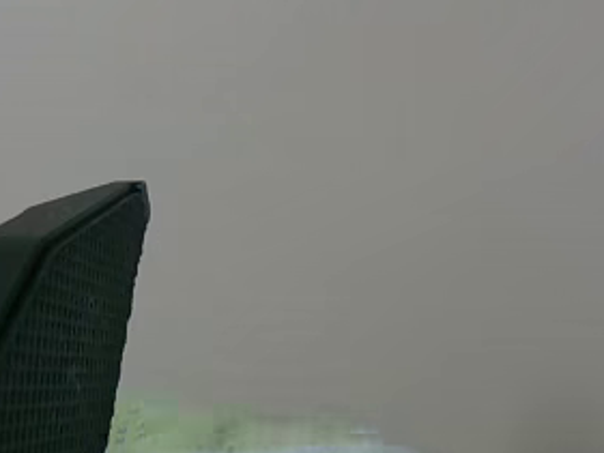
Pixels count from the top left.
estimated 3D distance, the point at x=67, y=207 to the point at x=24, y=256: 1.7 centimetres
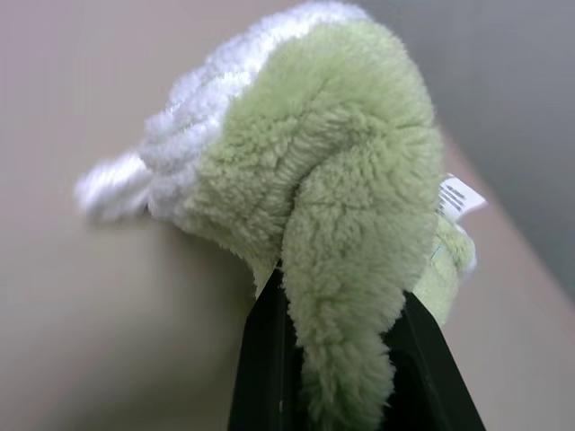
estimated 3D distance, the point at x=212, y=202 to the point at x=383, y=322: 4.2 centimetres
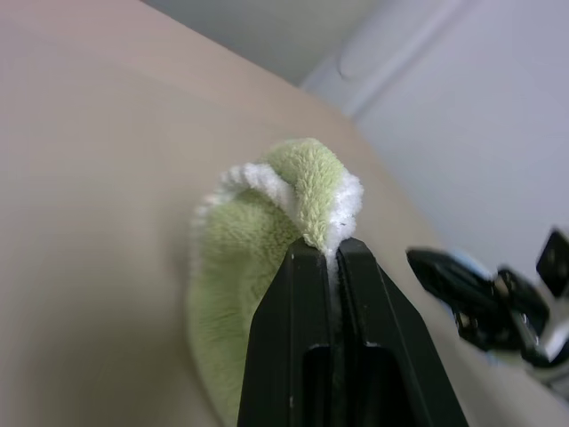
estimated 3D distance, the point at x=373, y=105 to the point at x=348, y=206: 92.6 centimetres
